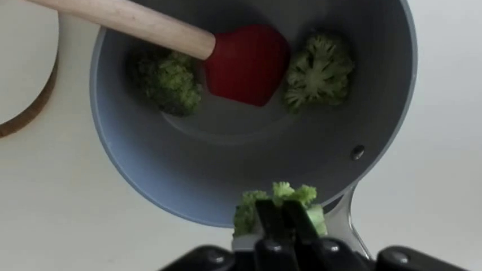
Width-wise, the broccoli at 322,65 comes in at 5.0 cm.
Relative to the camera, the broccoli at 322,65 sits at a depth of 33.4 cm.
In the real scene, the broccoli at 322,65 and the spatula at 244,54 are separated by 7.6 cm, point to point.
